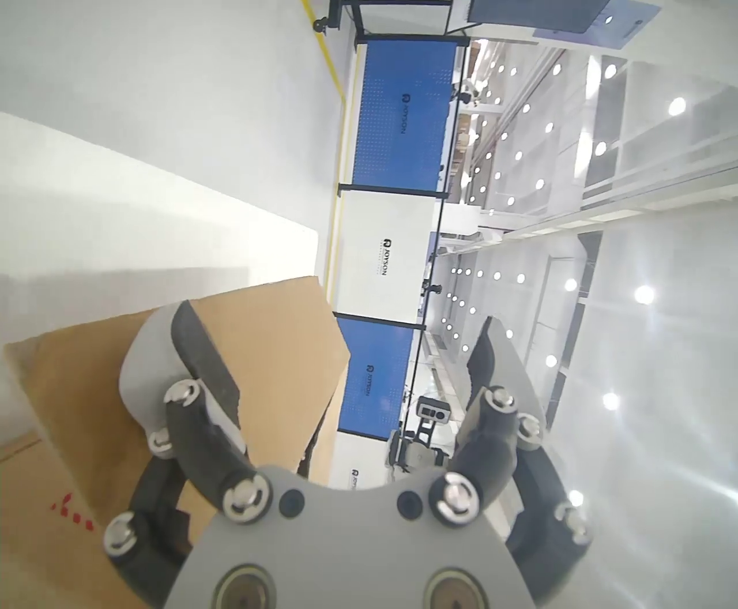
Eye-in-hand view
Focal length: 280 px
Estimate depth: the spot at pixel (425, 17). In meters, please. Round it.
approx. 2.29m
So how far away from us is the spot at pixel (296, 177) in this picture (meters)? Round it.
approx. 1.90m
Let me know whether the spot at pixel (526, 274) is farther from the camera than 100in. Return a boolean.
true
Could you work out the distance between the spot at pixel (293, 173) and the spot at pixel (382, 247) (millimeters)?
approx. 1334mm
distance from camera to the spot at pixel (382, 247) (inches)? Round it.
approx. 116in
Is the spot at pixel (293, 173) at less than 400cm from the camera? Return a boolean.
true
